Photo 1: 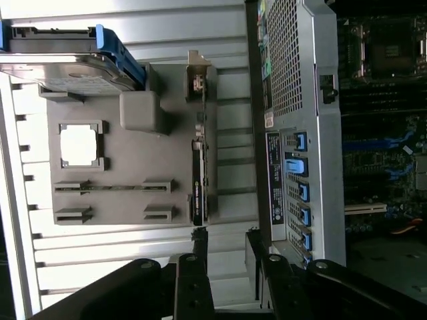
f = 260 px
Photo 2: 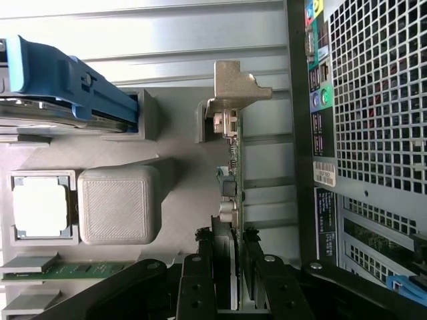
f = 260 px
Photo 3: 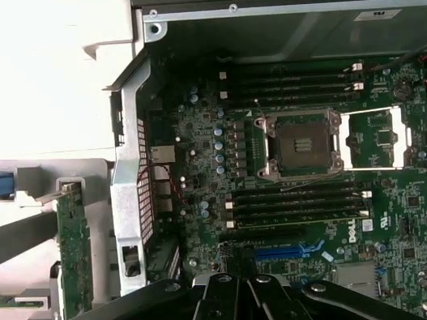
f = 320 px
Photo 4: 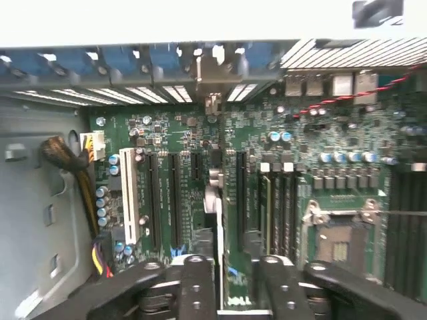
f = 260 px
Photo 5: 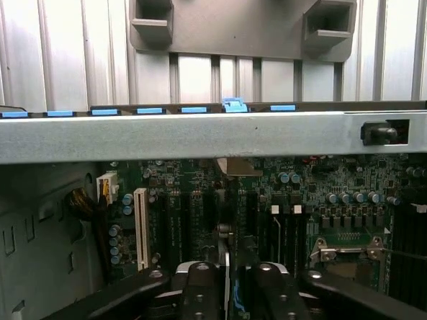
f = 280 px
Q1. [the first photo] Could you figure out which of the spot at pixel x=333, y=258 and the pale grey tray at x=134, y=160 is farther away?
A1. The more distant is the pale grey tray at x=134, y=160.

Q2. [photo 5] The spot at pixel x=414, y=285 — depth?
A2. 28 cm or so.

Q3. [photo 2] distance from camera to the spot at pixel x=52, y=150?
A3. About 23 cm from the camera.

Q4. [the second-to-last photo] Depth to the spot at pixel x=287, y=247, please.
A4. I'd say 25 cm.

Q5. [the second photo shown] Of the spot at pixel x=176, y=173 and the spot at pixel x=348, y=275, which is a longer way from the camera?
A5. The spot at pixel x=176, y=173.

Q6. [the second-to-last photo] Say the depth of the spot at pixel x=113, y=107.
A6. About 23 cm.

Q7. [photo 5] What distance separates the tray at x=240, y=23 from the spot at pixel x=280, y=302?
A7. Just about 25 cm.

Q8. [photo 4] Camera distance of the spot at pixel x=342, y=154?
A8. The camera is 24 cm from the spot at pixel x=342, y=154.

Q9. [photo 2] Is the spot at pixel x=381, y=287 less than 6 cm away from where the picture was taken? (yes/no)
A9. No

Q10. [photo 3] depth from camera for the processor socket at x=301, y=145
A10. 35 cm or so.

